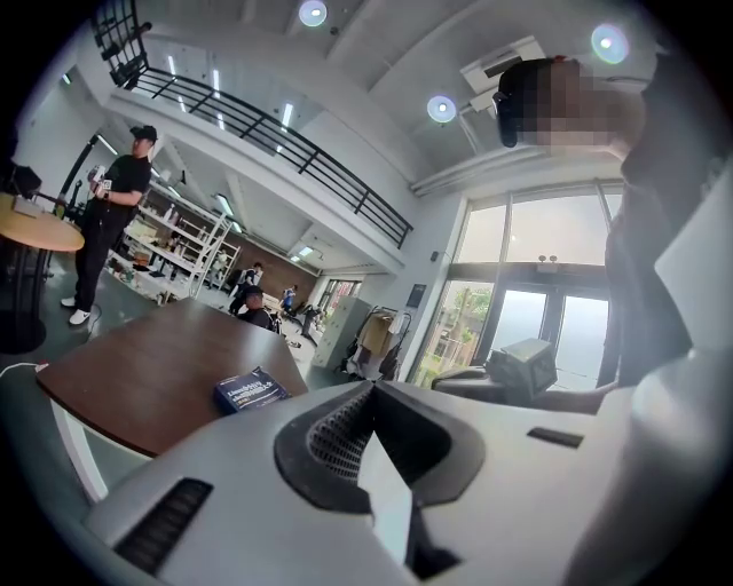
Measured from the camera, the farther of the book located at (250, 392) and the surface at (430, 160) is the surface at (430, 160).
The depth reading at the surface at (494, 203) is 2.85 meters.
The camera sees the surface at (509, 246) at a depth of 2.35 meters.
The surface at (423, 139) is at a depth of 3.28 meters.
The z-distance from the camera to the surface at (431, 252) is 3.23 meters.
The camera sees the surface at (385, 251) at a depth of 3.45 meters.
